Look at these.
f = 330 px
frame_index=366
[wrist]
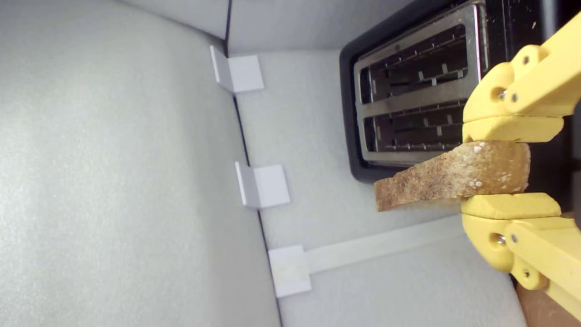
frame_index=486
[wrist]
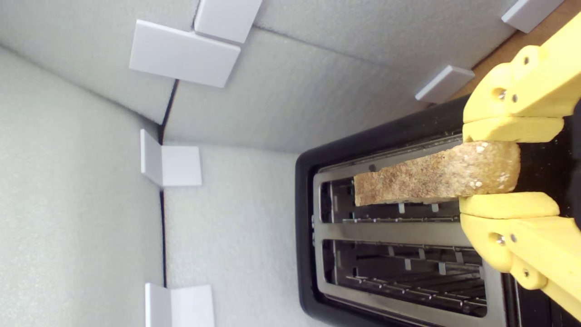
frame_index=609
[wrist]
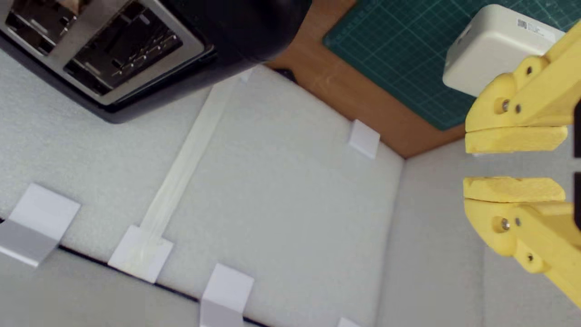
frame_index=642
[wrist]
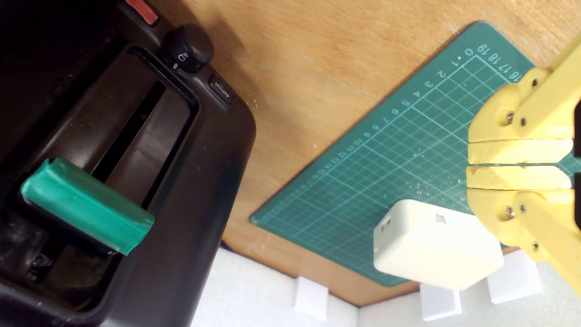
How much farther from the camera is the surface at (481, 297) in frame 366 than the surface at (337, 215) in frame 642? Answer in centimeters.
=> 11.1 cm
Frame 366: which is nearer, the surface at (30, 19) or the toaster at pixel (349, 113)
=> the surface at (30, 19)
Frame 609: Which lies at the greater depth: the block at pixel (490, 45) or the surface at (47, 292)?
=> the block at pixel (490, 45)
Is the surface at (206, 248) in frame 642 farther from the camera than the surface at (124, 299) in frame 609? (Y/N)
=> N
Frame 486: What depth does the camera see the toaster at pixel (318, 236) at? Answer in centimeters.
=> approx. 42.4 cm
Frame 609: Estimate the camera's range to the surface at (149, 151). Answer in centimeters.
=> approx. 55.3 cm
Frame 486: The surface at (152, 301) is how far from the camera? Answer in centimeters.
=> approx. 40.1 cm
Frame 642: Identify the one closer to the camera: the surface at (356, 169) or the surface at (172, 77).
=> the surface at (172, 77)
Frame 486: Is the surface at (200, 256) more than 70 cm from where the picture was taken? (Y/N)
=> N
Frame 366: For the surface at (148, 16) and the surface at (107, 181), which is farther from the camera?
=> the surface at (148, 16)
